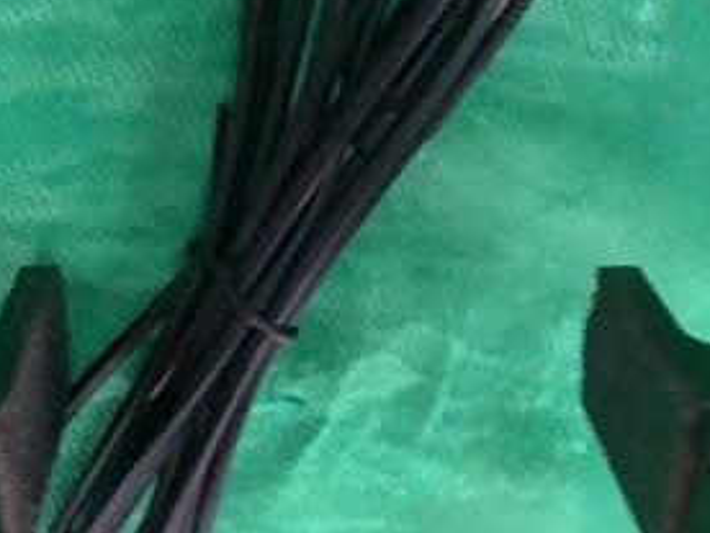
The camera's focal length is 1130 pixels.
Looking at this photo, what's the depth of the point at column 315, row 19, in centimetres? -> It's about 14.8 centimetres away.
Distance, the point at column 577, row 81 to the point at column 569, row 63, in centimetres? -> I get 0.3 centimetres.
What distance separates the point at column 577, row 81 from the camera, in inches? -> It's roughly 6.4 inches from the lens.
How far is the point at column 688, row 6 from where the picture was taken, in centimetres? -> It's 16.2 centimetres away.
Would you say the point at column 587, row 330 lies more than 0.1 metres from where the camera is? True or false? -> true
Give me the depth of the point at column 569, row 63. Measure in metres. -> The camera is 0.161 metres from the point at column 569, row 63.
